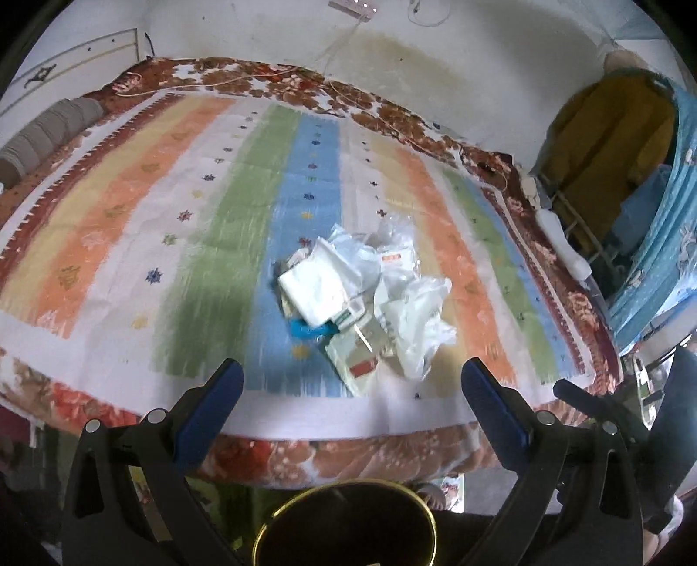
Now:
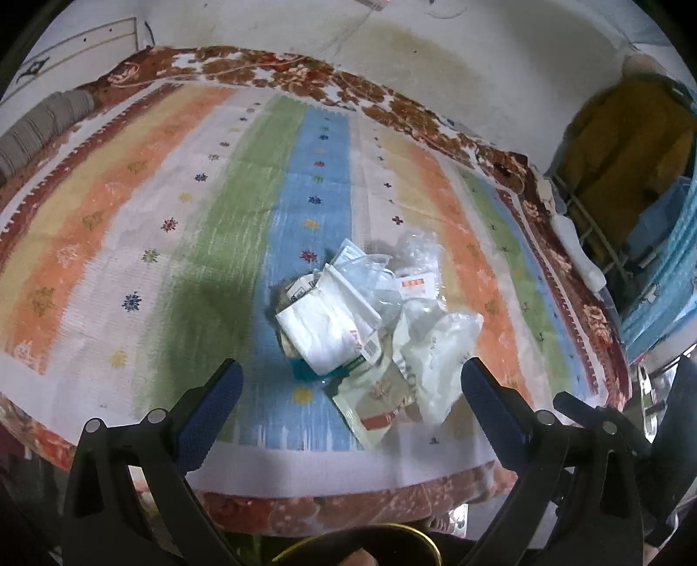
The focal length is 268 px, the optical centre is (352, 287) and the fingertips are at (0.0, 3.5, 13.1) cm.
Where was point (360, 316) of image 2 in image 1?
[346, 277]
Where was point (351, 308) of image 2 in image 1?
[339, 272]
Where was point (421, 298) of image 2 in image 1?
[398, 270]
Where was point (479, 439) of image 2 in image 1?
[461, 399]
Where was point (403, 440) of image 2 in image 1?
[389, 393]
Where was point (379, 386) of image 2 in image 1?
[362, 334]
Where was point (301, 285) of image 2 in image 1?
[298, 256]
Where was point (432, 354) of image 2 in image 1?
[406, 308]
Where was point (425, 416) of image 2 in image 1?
[404, 364]
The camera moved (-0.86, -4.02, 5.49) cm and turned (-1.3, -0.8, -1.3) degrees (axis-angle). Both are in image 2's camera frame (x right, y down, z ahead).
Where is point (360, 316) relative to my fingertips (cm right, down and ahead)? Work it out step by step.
Same point in image 1: (346, 277)
Lens distortion: small
Corrected for the turn = (346, 277) rotated by (1.3, 0.8, 1.3) degrees = (350, 271)
Parallax in y = 271 - 316 = -45 px
Pixels from centre = 271 - 287 = -16 px
Depth = (focal length * move down - pixels from centre * move ahead) / parallax = (268 * (-4.02) - (-16) * 5.49) / (-45) = (-1077.36 - (-87.84)) / (-45) = -989.52 / (-45) = 22.0 cm
Right of the camera = (x - centre x) * depth / focal length = (360 - 352) * 22.0 / 268 = 0.7 cm
Down from the camera = (y - centre y) * depth / focal length = (316 - 287) * 22.0 / 268 = 2.4 cm
Offset = (right, down, depth) - fingertips = (0.7, 2.4, 22.0) - (0.0, 3.5, 13.1) = (0.7, -1.1, 8.9) cm
If I closed now, would that point be between the fingertips? no
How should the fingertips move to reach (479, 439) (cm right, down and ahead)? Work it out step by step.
Same point in image 1: (461, 399)
Lens distortion: too large to triangulate
Depth by eye: about 26.7 cm
Right of the camera: about 15.8 cm
Down from the camera: about 18.8 cm
Offset = (right, down, depth) - fingertips = (15.8, 18.8, 26.7) - (0.0, 3.5, 13.1) = (15.8, 15.3, 13.6) cm
If I closed now, would that point be between the fingertips? no
